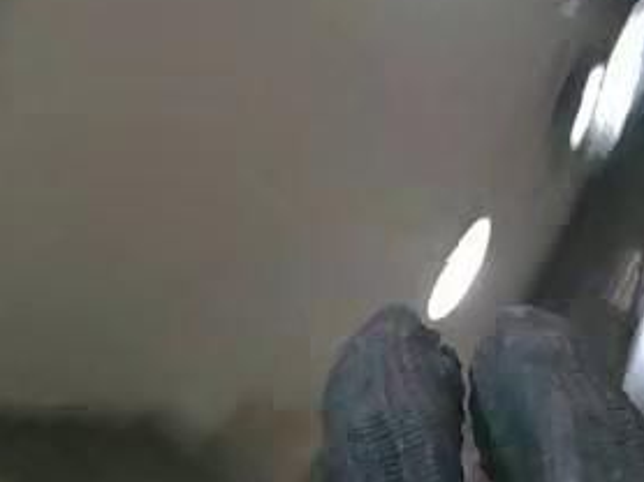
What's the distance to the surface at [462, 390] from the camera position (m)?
0.08 meters or so.
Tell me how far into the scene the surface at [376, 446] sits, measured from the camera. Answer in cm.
The surface at [376, 446] sits about 7 centimeters away.
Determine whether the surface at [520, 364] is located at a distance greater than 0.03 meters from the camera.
Yep.
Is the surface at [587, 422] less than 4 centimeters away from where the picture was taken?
Nope.
